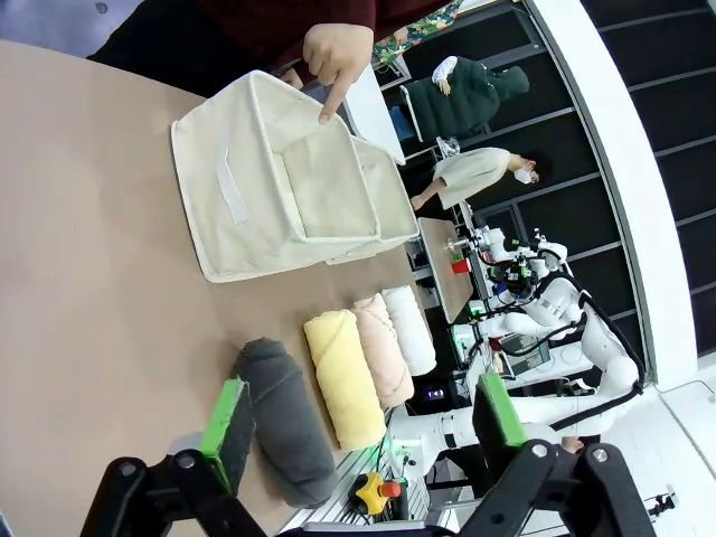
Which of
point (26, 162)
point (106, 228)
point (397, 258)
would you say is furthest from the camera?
point (397, 258)

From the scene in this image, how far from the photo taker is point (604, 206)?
3.807 m

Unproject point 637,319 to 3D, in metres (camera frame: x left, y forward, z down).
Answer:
(-3.102, 3.731, 0.493)

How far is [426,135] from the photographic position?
9.919ft

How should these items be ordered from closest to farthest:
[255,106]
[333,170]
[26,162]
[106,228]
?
[26,162]
[106,228]
[255,106]
[333,170]

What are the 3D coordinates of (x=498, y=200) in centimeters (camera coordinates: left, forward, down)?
(-155.8, 424.1, -81.6)

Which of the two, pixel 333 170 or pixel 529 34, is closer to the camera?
pixel 333 170

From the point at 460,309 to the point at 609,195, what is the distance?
2.786 m

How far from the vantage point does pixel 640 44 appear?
3.297 m

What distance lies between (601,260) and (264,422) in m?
4.430

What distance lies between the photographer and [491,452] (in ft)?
0.366

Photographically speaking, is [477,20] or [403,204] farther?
[477,20]

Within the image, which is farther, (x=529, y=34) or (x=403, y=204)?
(x=529, y=34)

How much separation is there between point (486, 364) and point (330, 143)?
2.138 meters

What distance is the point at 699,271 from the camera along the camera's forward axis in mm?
3329

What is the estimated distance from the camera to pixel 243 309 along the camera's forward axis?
0.503 metres

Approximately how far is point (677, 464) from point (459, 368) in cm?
221.2

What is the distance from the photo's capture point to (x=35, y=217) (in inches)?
10.57

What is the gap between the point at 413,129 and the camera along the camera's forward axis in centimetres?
292.3

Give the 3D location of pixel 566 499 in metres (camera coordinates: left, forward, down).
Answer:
(-0.055, 0.085, 0.059)

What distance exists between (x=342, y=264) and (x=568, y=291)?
30.80 inches

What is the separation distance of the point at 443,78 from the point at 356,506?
2.771m

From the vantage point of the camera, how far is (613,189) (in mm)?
3671
